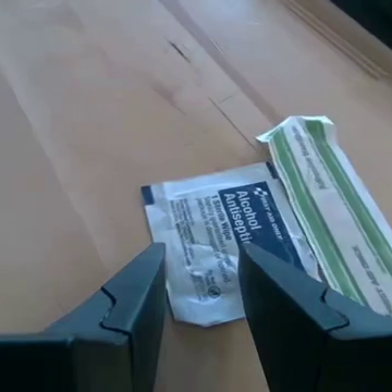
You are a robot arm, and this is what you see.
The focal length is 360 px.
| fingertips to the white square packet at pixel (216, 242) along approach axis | 1.6 cm |
